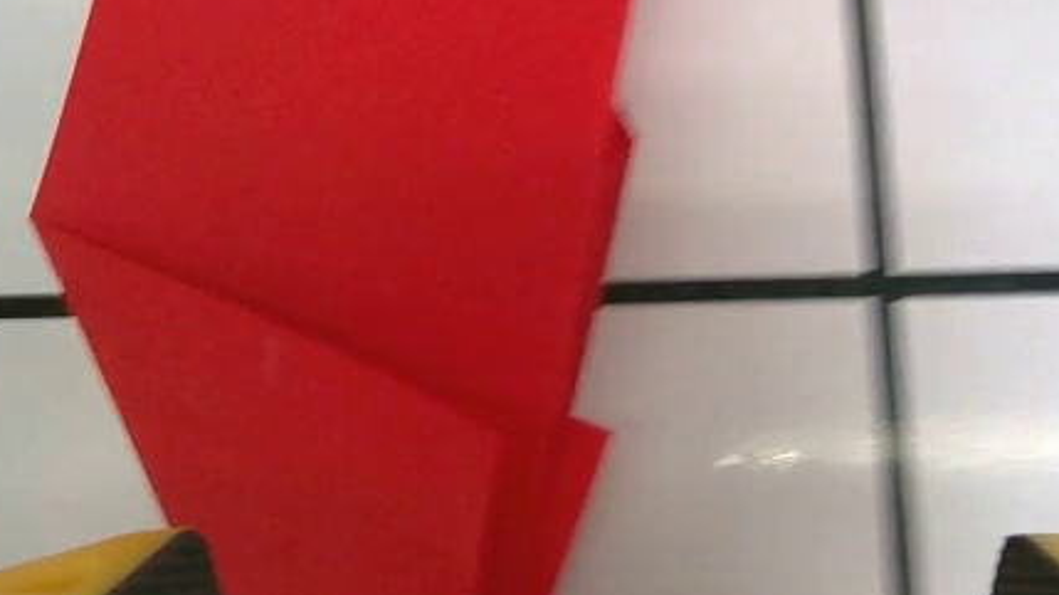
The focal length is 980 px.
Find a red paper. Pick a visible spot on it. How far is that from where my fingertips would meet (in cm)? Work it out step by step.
Where the fingertips would meet: pixel (605, 578), depth ≈ 9.4 cm
Red paper: pixel (334, 181), depth ≈ 15.6 cm
Forward = object depth - fingertip depth = 15.6 - 9.4 = 6.2 cm
Right of the fingertips ≈ -4.2 cm
Down from the fingertips ≈ -4.1 cm
Straight-line distance = sqrt(forward^2 + right^2 + down^2) = sqrt(6.2^2 + (-4.2)^2 + (-4.1)^2) = 8.5 cm
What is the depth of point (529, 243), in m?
0.152
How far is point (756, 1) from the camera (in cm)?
15.9
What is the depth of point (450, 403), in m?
0.148
